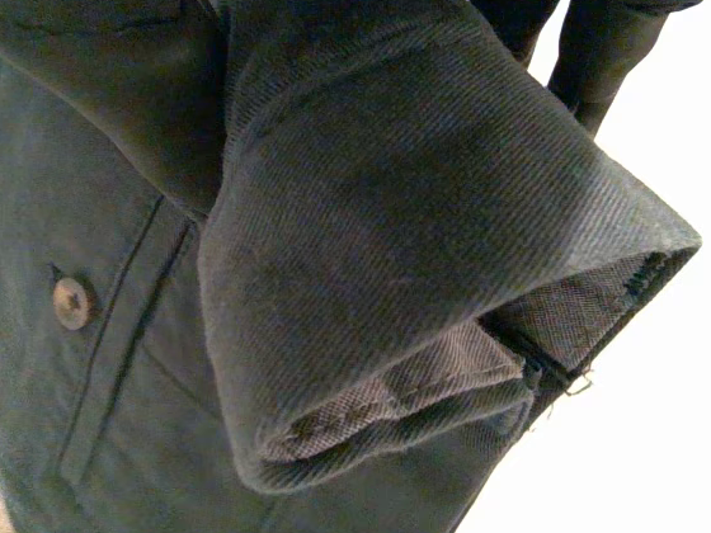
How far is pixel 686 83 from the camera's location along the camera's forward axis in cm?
65.7

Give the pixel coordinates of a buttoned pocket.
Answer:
[73,301]

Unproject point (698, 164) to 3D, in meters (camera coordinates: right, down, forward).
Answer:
(0.424, -0.126, 0.612)

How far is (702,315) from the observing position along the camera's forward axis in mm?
542

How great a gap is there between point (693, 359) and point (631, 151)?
0.26 meters

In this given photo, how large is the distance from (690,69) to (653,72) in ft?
0.17

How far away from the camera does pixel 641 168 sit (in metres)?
0.61

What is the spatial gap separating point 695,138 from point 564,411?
39.5 centimetres

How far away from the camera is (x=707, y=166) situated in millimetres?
610

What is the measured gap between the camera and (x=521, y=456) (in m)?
0.49

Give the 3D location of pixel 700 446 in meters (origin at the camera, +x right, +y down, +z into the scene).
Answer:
(0.342, 0.178, 0.494)

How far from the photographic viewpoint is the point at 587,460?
0.49 meters

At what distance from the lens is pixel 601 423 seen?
0.50 meters

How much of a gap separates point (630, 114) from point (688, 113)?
0.252 feet

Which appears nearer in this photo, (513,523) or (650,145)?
(513,523)

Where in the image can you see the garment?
(371, 215)

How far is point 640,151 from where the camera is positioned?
618mm
